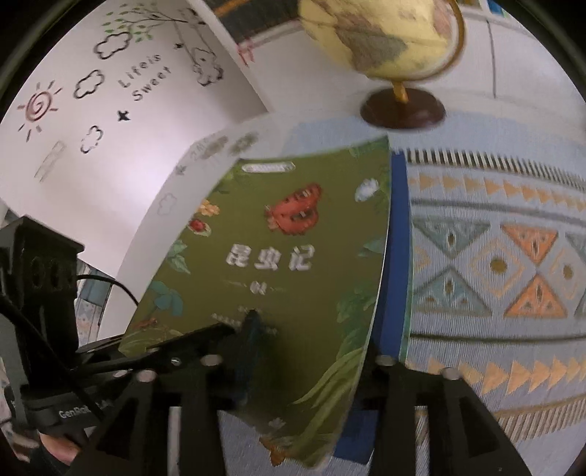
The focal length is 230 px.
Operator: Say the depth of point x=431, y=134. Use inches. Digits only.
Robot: 8.9
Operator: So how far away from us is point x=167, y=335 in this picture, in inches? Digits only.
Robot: 5.0
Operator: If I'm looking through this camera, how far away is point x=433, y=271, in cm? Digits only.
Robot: 16.5
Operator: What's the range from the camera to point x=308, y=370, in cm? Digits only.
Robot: 10.5
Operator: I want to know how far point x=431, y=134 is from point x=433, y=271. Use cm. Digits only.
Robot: 19.9
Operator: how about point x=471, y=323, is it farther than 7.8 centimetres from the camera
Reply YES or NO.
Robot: YES
